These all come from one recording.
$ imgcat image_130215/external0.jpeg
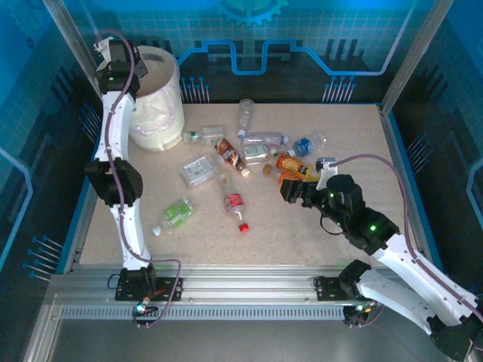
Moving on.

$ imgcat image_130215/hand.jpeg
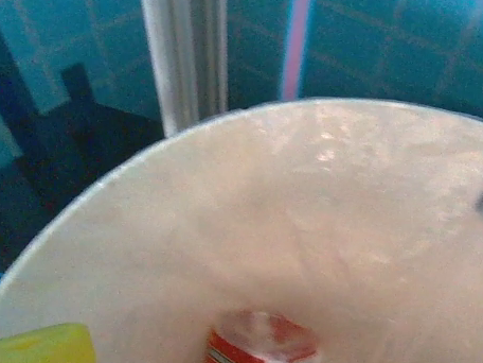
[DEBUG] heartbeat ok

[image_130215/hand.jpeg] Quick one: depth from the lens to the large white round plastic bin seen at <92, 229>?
13.5 centimetres.
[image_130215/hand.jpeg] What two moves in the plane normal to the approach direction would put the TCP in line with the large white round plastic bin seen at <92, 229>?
6.4 centimetres to the left, 0.2 centimetres up.
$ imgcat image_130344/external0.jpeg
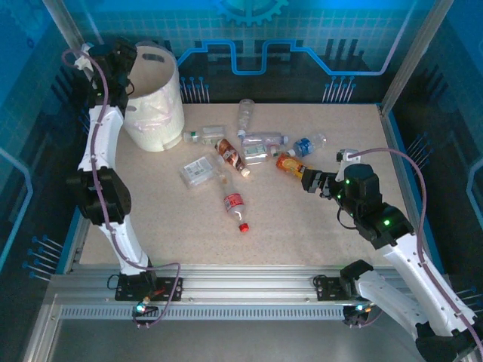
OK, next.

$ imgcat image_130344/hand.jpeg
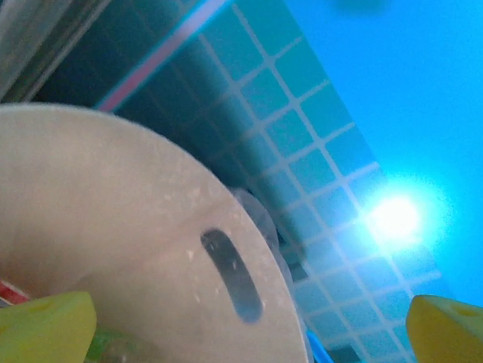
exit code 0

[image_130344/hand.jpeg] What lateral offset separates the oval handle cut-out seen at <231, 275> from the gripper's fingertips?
1.6 centimetres to the left.
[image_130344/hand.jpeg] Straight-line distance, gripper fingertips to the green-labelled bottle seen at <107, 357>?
26.1 centimetres.
